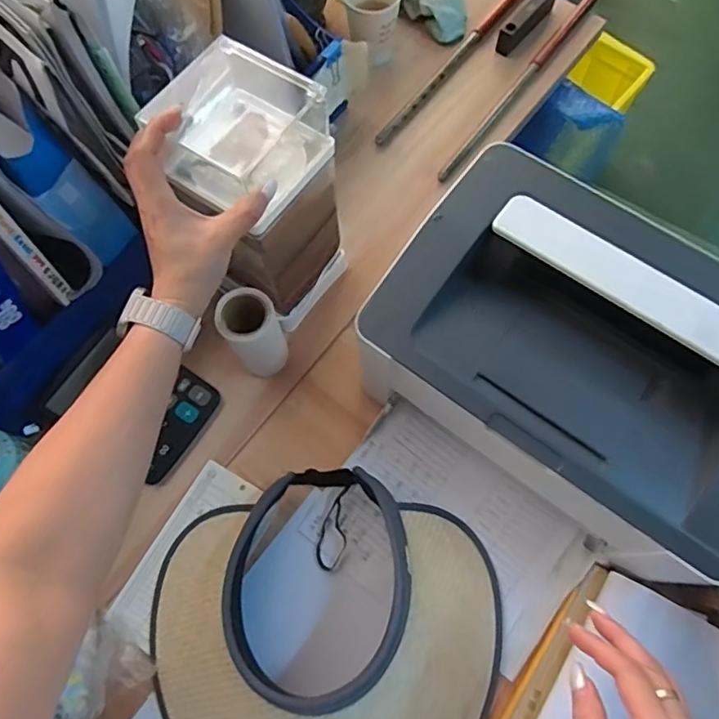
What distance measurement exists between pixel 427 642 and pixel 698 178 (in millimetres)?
1929

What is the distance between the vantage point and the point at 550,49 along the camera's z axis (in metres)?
0.728

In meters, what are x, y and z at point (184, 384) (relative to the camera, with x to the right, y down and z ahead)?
(-0.183, 0.026, 0.586)

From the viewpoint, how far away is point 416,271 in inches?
17.84

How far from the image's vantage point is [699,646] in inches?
18.41

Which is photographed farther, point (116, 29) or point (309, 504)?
point (309, 504)

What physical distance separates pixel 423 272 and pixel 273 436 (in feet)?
0.808

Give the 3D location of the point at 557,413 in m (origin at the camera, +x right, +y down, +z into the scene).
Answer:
(0.152, 0.042, 0.433)

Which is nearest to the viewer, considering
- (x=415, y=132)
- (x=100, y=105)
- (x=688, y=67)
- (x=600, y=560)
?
(x=100, y=105)

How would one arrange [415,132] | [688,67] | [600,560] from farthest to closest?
[688,67] → [415,132] → [600,560]

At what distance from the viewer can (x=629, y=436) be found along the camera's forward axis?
425mm

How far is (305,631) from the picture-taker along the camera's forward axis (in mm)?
515

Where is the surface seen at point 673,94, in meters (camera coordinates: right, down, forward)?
(0.993, -0.838, 1.784)

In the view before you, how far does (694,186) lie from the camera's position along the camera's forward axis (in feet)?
6.111

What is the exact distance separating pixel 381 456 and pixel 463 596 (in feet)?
0.491

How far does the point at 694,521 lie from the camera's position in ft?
1.278

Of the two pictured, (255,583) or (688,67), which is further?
(688,67)

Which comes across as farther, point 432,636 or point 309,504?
point 309,504

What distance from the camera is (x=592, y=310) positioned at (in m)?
0.458

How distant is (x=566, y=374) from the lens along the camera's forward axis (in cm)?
44.9

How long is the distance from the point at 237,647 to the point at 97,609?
183 millimetres

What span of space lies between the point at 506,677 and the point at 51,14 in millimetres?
618

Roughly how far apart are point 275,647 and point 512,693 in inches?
8.39
